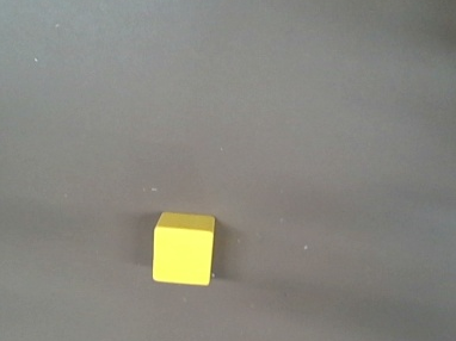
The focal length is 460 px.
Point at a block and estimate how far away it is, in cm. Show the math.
Position in the image: (183, 249)
Edges: (181, 283), (185, 213)
Size in pixels = √((185 − 181)² + (283 − 213)²) = 70 px
Real size ≈ 6.5 cm
Depth = focal length × real size ÷ size in pixels = 460 × 6.5 ÷ 70 = 42.7 cm
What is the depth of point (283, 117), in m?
0.402
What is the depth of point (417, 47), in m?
0.378
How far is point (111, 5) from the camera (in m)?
0.383
